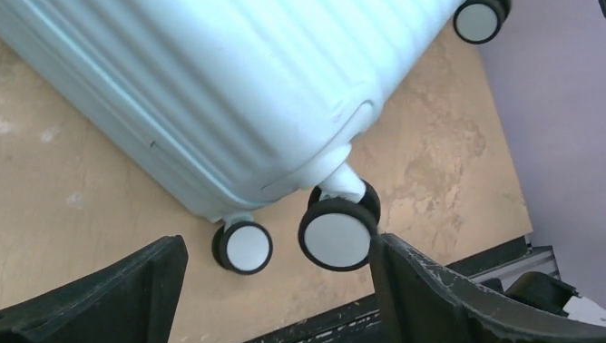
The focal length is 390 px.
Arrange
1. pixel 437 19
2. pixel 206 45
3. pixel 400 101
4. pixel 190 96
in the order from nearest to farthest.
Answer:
pixel 206 45
pixel 190 96
pixel 437 19
pixel 400 101

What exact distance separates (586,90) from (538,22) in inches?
6.33

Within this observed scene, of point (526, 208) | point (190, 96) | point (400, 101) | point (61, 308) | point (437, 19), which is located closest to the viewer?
point (61, 308)

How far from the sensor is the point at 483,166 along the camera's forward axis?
72.7 cm

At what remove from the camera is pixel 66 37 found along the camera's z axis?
263 millimetres

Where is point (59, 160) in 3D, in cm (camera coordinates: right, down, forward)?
(-23.5, -1.1, 37.0)

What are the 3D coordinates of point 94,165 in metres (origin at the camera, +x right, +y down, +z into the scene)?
(-0.208, -0.006, 0.386)

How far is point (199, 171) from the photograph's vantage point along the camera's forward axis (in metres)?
0.294

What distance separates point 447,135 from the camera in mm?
695

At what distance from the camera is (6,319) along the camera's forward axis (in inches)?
2.71

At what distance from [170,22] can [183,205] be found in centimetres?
24.2

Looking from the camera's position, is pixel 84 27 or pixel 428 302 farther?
pixel 84 27

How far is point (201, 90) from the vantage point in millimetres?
236

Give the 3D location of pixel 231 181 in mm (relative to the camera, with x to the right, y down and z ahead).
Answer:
(-53, 7, 288)

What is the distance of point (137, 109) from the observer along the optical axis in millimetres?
279

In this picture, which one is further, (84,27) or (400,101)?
(400,101)

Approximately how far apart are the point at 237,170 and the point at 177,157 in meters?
0.056

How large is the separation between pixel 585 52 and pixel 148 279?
0.823 metres

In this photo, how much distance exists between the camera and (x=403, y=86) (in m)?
0.664

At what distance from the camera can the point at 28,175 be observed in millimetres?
355

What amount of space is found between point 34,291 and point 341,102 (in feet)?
1.028

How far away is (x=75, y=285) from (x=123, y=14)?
184mm

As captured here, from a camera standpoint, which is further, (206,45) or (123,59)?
(123,59)
